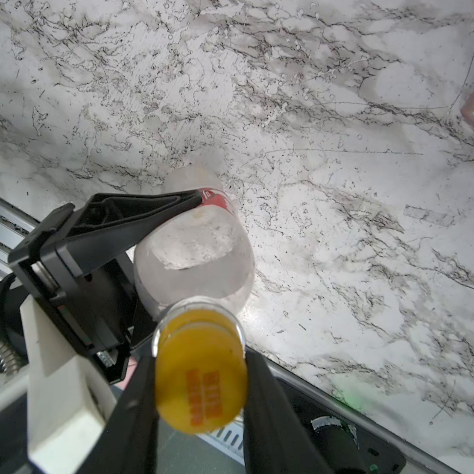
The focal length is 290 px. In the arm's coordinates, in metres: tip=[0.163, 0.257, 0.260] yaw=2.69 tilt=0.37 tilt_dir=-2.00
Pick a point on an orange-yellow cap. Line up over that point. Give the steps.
Orange-yellow cap: pixel (199, 359)
Going straight down, the gripper lands at: (209, 373)
Error right in the picture ≈ -0.003 m
Error up in the picture ≈ 0.014 m
Picture right, in the arm's axes = (cos(yaw), sin(yaw)) = (cos(2.69), sin(2.69)) = (-0.900, 0.436)
Picture up, in the arm's axes = (-sin(yaw), cos(yaw)) = (-0.436, -0.900)
Move = error right × picture right + error up × picture up = -0.003 × (-0.900, 0.436) + 0.014 × (-0.436, -0.900) = (-0.003, -0.014) m
Goal = tip + move = (0.163, 0.257) + (-0.003, -0.014) = (0.160, 0.243) m
Length of the move = √((-0.003)² + (-0.014)²) = 0.014 m
Lined up before the move (within 0.02 m)? 0.014 < 0.02, so yes
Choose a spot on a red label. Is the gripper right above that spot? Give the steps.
Red label: pixel (208, 197)
Going straight down, the gripper lands at: (209, 373)
Error right in the picture ≈ -0.003 m
Error up in the picture ≈ 0.051 m
Picture right, in the arm's axes = (cos(yaw), sin(yaw)) = (cos(2.69), sin(2.69)) = (-0.900, 0.436)
Picture up, in the arm's axes = (-sin(yaw), cos(yaw)) = (-0.436, -0.900)
Move = error right × picture right + error up × picture up = -0.003 × (-0.900, 0.436) + 0.051 × (-0.436, -0.900) = (-0.020, -0.047) m
Goal = tip + move = (0.163, 0.257) + (-0.020, -0.047) = (0.143, 0.210) m
Length of the move = √((-0.020)² + (-0.047)²) = 0.051 m
Lined up (within 0.02 m)? 0.051 ≥ 0.02, so no
